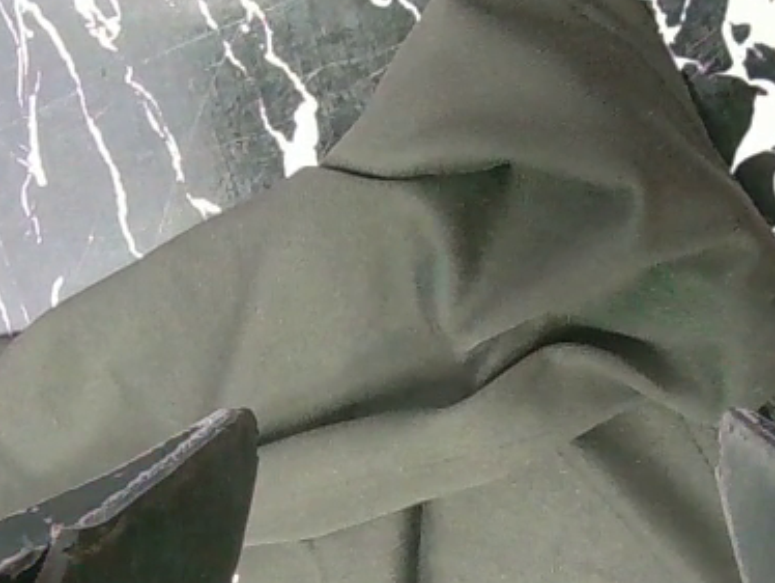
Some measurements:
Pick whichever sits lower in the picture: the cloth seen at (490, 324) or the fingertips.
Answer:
The fingertips
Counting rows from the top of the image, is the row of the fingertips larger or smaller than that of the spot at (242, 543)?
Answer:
Smaller
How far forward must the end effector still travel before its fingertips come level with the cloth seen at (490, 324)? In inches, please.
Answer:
Around 1.5 inches
